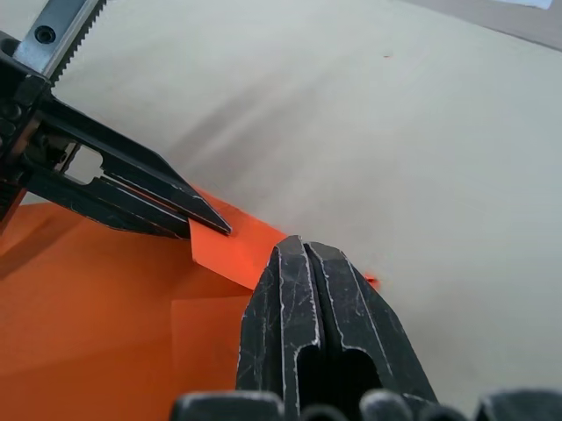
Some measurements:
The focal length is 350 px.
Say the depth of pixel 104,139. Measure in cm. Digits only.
12.2
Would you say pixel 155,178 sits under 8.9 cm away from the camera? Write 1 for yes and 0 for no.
0
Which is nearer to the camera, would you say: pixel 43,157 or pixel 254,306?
pixel 254,306
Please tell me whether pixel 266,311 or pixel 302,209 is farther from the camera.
pixel 302,209
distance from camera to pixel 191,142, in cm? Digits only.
18.1
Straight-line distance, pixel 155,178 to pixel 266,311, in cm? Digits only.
7.9
